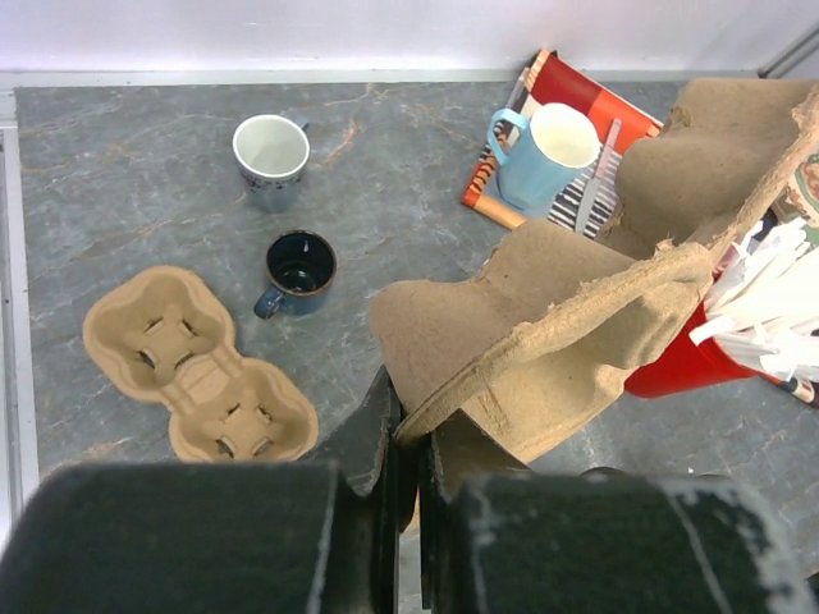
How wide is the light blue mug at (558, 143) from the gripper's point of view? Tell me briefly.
It measures about 11.4 centimeters.
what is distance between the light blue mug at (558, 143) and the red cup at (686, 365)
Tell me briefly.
~27.3 centimeters
